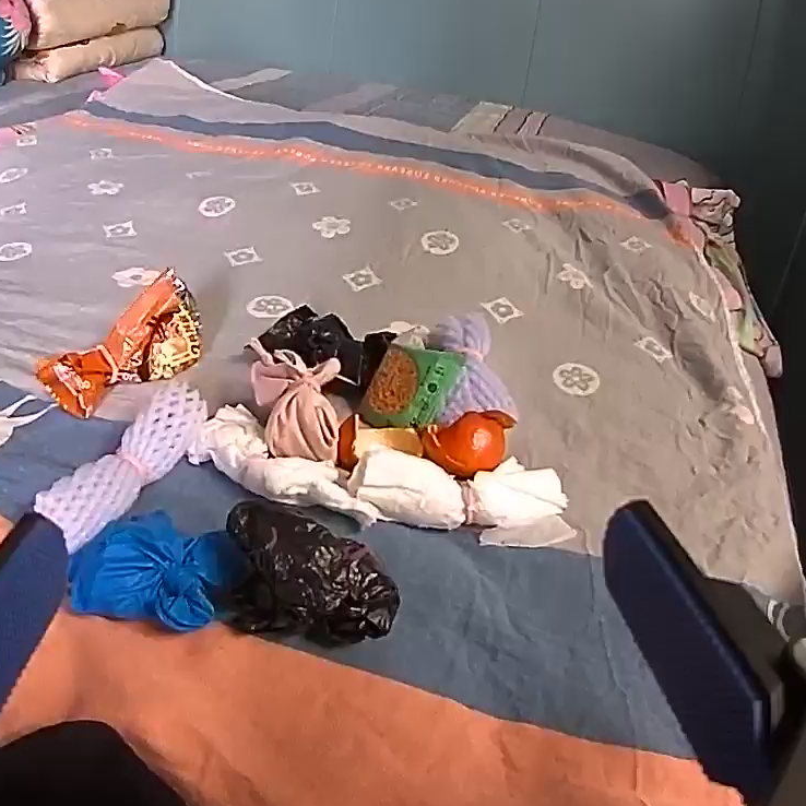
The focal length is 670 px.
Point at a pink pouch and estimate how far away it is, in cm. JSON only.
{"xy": [297, 411], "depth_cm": 43.8}
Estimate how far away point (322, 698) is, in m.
0.283
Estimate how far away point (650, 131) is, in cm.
163.8
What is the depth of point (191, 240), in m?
0.751
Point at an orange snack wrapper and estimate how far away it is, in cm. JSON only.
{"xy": [128, 356], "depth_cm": 50.1}
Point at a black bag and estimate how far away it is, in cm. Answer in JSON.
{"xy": [313, 575], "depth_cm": 29.9}
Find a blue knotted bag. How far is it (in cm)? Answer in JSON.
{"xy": [150, 575], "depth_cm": 31.1}
